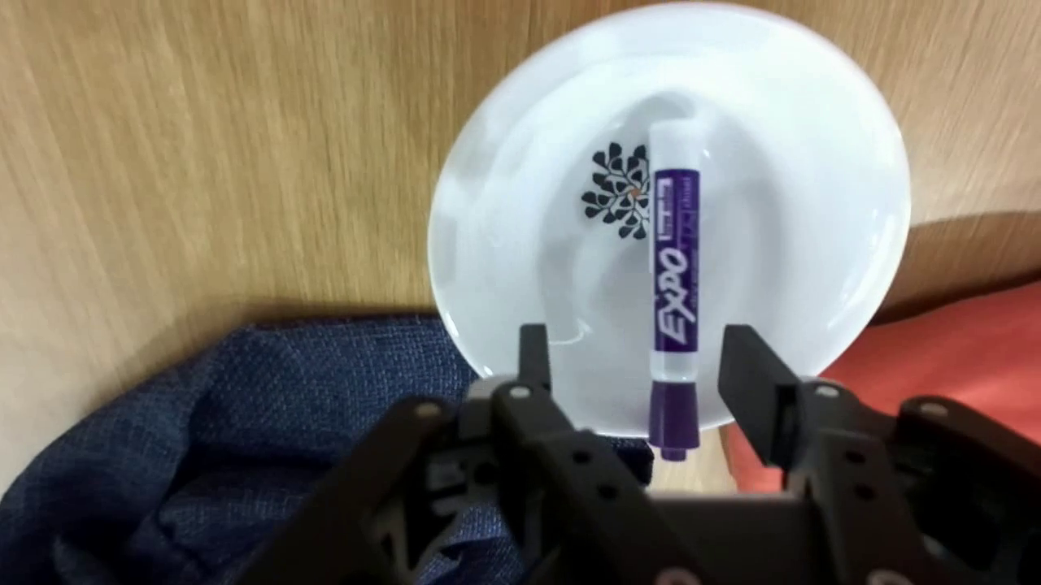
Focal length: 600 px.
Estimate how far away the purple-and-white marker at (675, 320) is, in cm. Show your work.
Actual size ≈ 11.1 cm
Edge pixels: (675, 120), (675, 460)
Apparent size = 460 − 120 = 340 px
Distance = focal length × actual size / apparent size = 600 × 11.1 / 340 = 19.6 cm
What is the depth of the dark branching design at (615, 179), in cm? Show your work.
Actual size ≈ 3.1 cm
Edge pixels: (614, 223), (616, 143)
Apparent size = √((616 − 614)² + (223 − 143)²) = 80 px
Distance = focal length × actual size / apparent size = 600 × 3.1 / 80 = 23.2 cm
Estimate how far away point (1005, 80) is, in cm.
21.8
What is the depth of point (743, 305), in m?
0.226
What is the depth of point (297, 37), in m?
0.209
